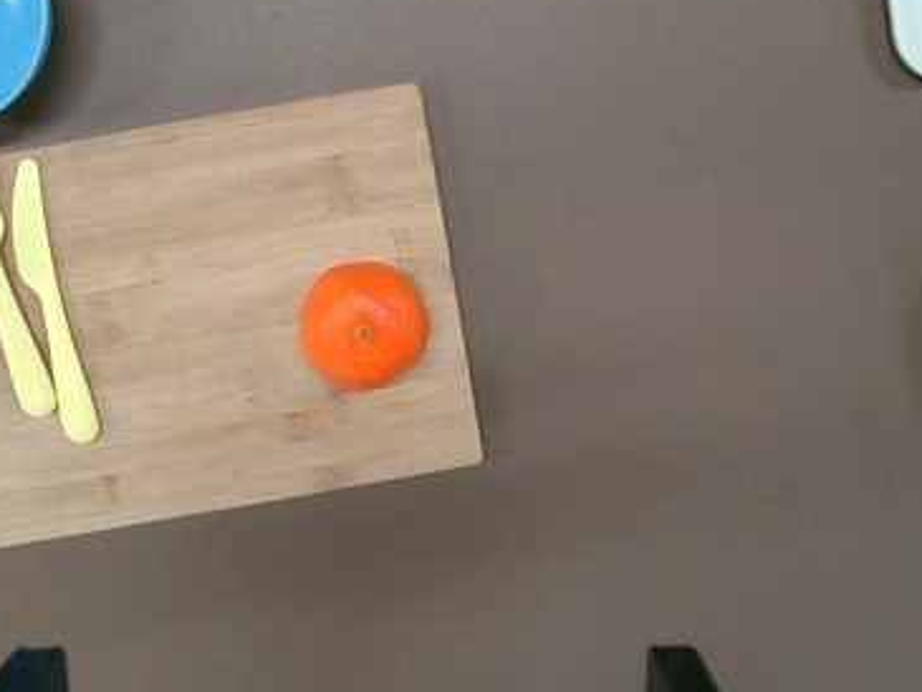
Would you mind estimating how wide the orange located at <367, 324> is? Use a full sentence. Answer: The width across the orange located at <367, 324> works out to 0.071 meters.
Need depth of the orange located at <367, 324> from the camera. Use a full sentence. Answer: Measured from the camera, the orange located at <367, 324> is 0.540 meters away.
